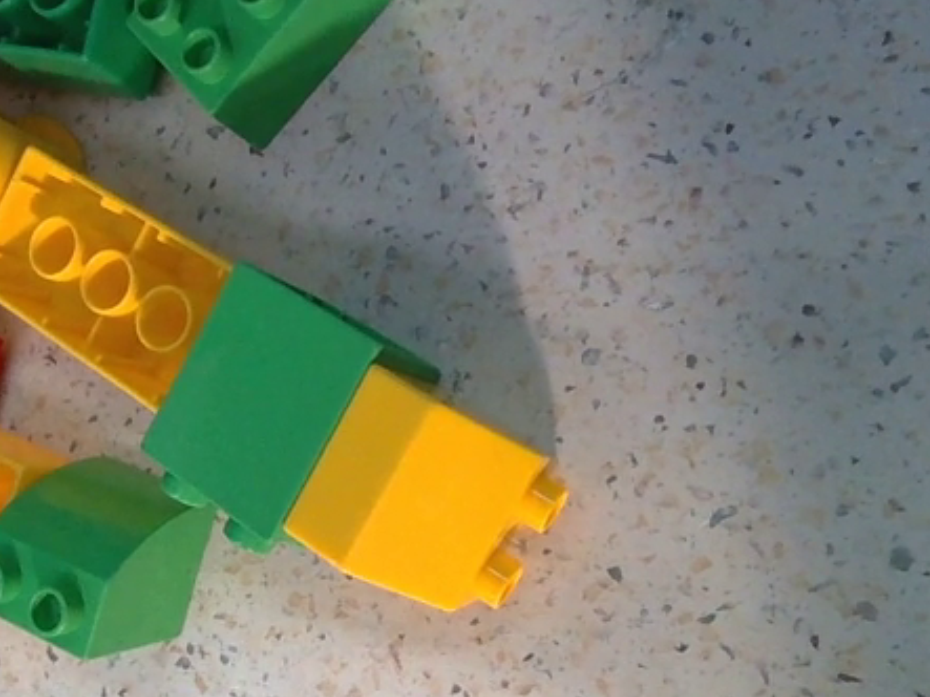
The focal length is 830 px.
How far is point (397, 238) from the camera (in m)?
0.166
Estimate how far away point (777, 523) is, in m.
0.140
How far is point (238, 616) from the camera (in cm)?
17.3
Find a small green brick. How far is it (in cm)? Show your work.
Pixel: (263, 389)
Edges: (227, 512), (341, 314)
Size in the image = √((341 - 227)² + (512 - 314)²) = 228 px
True size ≈ 3.8 cm
Distance = focal length · true size / size in the image = 830 · 3.8 / 228 = 13.8 cm
